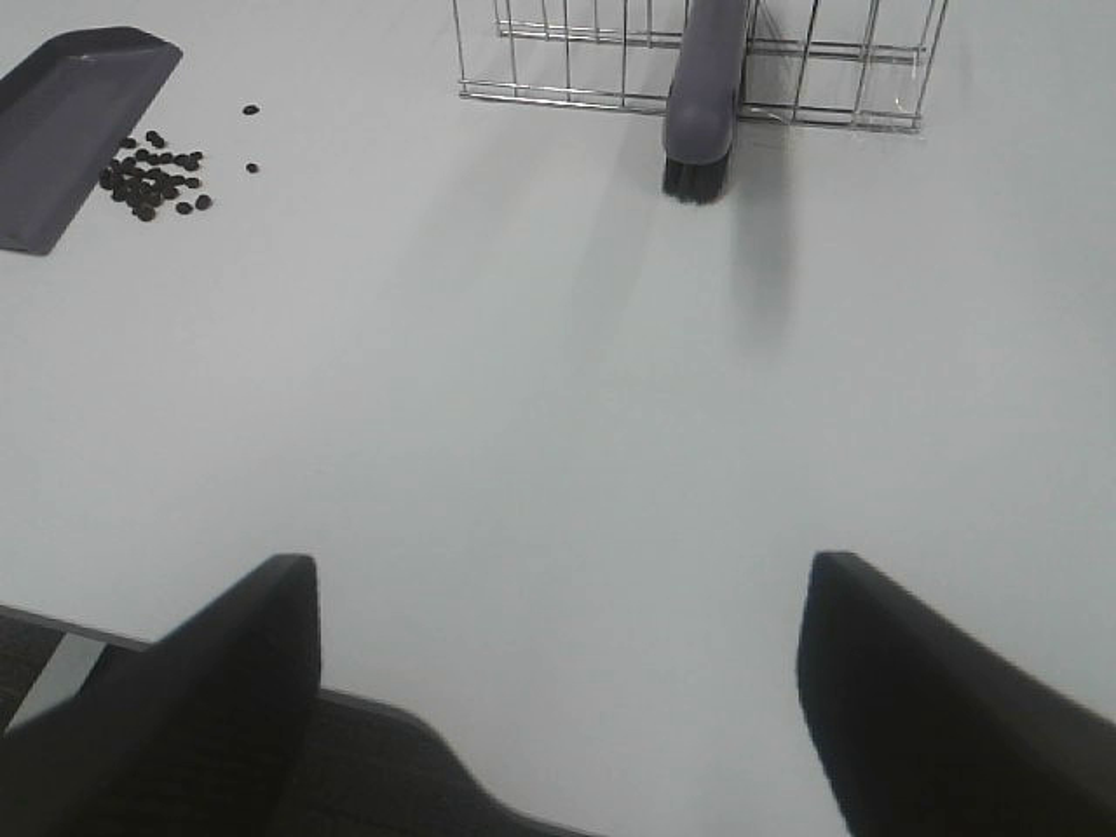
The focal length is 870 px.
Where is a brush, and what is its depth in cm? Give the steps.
Location: (707, 105)
Endpoints: (667, 94), (737, 104)
Size in the image = √((737 - 667)² + (104 - 94)²) = 71 px
Physical size ≈ 2.8 cm
Distance = focal length × physical size / size in the image = 870 × 2.8 / 71 = 34.3 cm
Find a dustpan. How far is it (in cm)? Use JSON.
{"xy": [61, 122], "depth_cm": 59.6}
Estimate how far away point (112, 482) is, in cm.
41.5
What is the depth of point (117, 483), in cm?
41.5
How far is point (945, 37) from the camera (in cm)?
60.5
